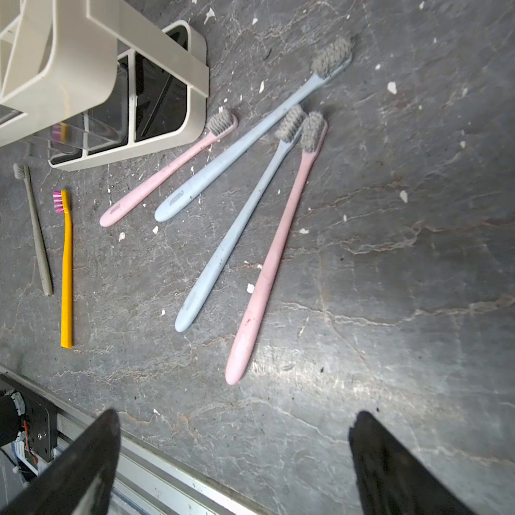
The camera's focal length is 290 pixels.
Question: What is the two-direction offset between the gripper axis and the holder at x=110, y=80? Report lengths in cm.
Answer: left by 7.6 cm, then up by 9.9 cm

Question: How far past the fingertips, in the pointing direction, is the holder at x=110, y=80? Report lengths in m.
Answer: ~0.128 m

